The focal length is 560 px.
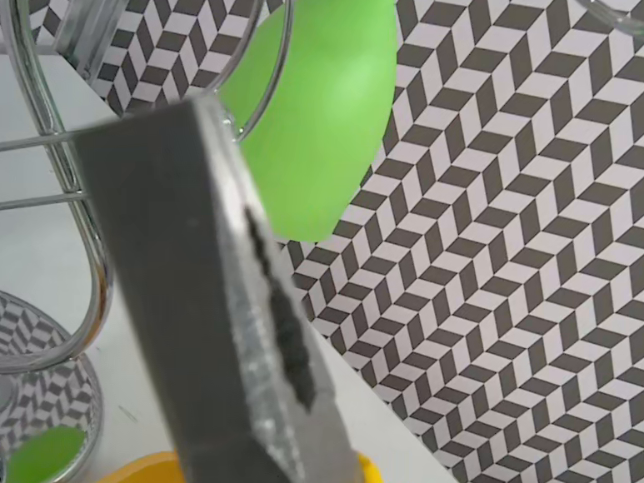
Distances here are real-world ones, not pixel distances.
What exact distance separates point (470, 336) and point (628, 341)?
0.151 metres

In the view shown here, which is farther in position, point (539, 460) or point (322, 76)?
point (539, 460)

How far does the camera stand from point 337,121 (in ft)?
0.858

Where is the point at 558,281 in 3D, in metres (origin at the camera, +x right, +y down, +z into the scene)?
(0.233, 0.039, 0.534)

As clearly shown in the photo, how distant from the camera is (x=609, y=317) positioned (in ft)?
1.720

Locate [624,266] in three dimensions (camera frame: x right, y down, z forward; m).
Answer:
(0.284, 0.024, 0.509)

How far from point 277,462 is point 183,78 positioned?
0.613 m

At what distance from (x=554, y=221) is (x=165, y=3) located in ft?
1.445

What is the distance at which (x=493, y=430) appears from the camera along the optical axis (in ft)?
1.952

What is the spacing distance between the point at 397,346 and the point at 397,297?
0.055 metres

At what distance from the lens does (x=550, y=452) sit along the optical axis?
0.577 metres

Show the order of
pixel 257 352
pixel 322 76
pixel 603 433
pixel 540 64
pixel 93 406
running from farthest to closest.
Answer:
pixel 603 433 → pixel 540 64 → pixel 93 406 → pixel 322 76 → pixel 257 352

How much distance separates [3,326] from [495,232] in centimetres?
41.8

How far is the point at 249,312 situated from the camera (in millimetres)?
61

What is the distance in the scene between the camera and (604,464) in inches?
21.94

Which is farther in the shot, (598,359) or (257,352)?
(598,359)

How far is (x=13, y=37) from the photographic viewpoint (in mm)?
208

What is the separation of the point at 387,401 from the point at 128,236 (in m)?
0.611

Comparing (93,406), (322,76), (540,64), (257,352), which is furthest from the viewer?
(540,64)

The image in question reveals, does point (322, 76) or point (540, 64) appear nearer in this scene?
point (322, 76)

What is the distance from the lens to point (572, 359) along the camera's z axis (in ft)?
1.791

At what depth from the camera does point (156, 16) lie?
0.626m

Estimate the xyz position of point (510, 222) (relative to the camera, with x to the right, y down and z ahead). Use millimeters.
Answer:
(185, -13, 537)
